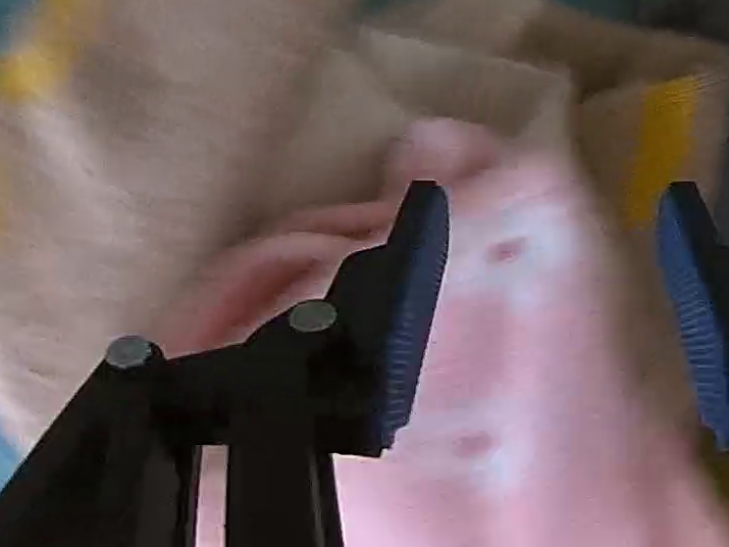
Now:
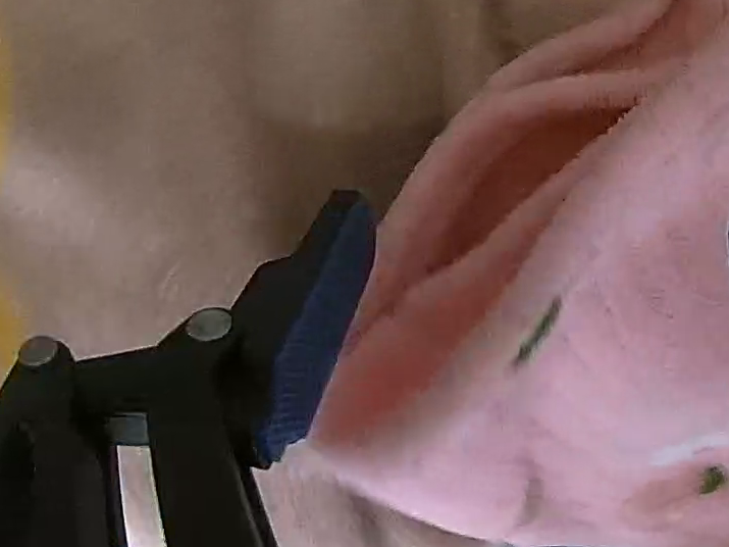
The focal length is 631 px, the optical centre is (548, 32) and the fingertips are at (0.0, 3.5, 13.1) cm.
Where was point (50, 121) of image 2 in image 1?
[89, 99]
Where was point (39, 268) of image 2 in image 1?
[28, 191]
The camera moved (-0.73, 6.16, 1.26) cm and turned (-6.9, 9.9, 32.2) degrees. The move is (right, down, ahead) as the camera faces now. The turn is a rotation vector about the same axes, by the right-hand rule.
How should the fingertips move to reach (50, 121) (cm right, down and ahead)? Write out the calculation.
Same point in image 1: (89, 99)
Lens distortion: too large to triangulate
Estimated depth ≈ 13.1 cm
Right of the camera ≈ -13.6 cm
Down from the camera ≈ 2.4 cm
From the fingertips = (right, down, depth) − fingertips = (-13.6, 2.4, 13.1) − (0.0, 3.5, 13.1) = (-13.6, -1.1, 0.0) cm
Between the fingers? no
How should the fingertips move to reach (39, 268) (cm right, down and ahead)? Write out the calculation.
Same point in image 1: (28, 191)
Lens distortion: too large to triangulate
Estimated depth ≈ 11.7 cm
Right of the camera ≈ -13.5 cm
Down from the camera ≈ 6.3 cm
From the fingertips = (right, down, depth) − fingertips = (-13.5, 6.3, 11.7) − (0.0, 3.5, 13.1) = (-13.5, 2.8, -1.4) cm
Between the fingers? no
